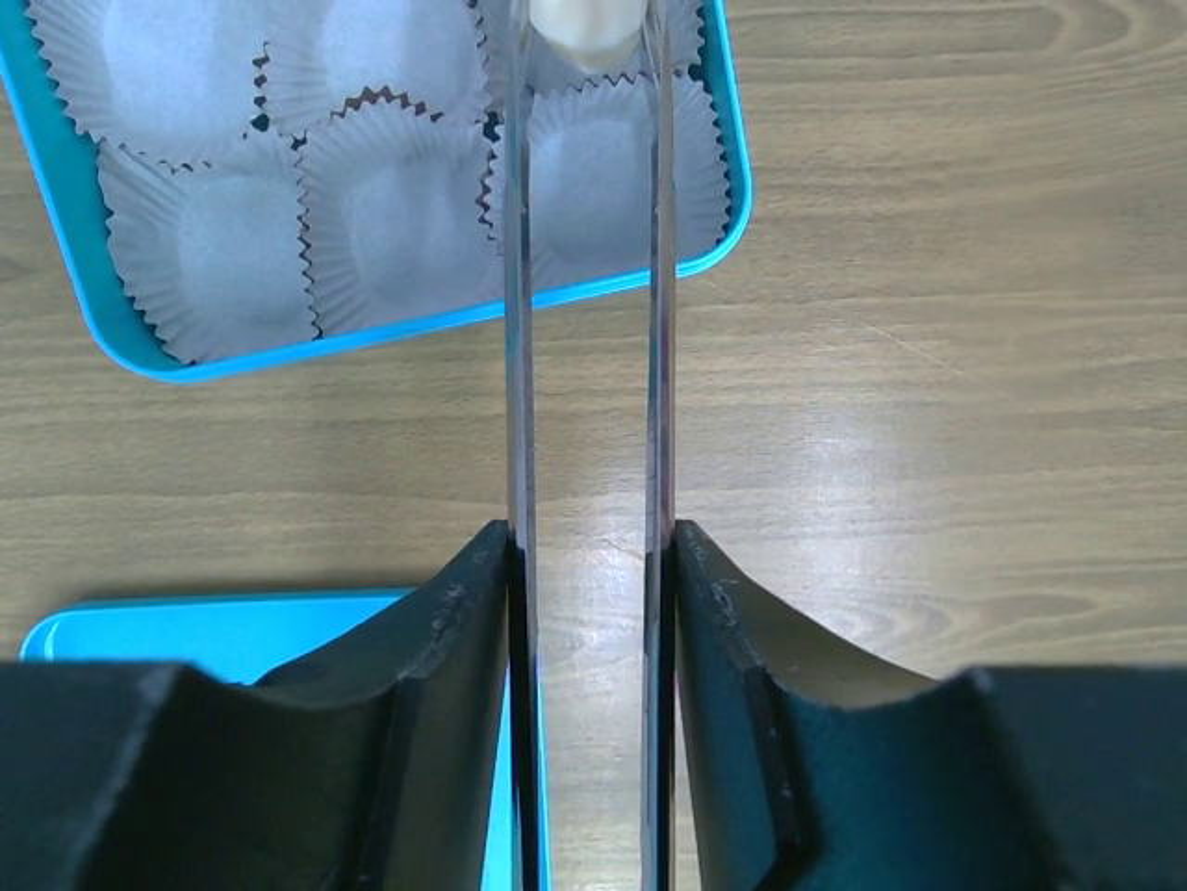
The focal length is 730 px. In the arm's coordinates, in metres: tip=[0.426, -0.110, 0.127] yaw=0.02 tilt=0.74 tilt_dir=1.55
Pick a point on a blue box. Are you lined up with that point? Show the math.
Blue box: at (60, 153)
Where the gripper would land, going straight down: (581, 454)
Gap right in the image ≈ -0.141 m
Gap up in the image ≈ 0.091 m
Image right, in the arm's axes = (cos(yaw), sin(yaw)) = (cos(0.02), sin(0.02)) = (1.000, 0.020)
Image up, in the arm's axes = (-sin(yaw), cos(yaw)) = (-0.020, 1.000)
Move = gap right × image right + gap up × image up = -0.141 × (1.000, 0.020) + 0.091 × (-0.020, 1.000) = (-0.143, 0.088) m
Goal = tip + move = (0.426, -0.110) + (-0.143, 0.088) = (0.283, -0.022) m
Length of the move = √((-0.143)² + 0.088²) = 0.168 m
Lined up (within 0.02 m)? 0.168 ≥ 0.02, so no
